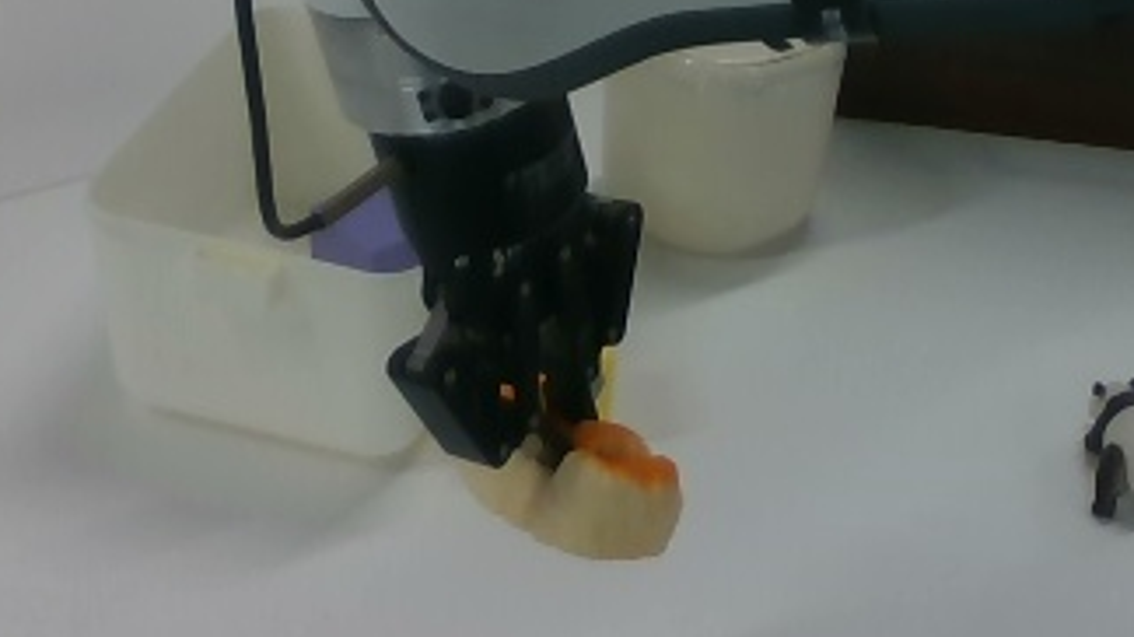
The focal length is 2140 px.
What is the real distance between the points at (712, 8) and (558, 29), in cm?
4.4
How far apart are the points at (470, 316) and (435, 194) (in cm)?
5.4
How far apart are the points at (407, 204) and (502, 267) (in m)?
0.046
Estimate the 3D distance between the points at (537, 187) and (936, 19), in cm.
22.9
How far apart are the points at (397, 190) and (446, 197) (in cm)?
2.3
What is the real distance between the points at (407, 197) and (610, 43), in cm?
19.3
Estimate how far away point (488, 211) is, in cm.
76.5
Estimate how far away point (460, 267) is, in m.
0.784
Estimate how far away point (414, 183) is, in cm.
76.6
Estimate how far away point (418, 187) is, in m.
0.766
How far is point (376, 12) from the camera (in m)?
0.611
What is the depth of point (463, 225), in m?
0.768
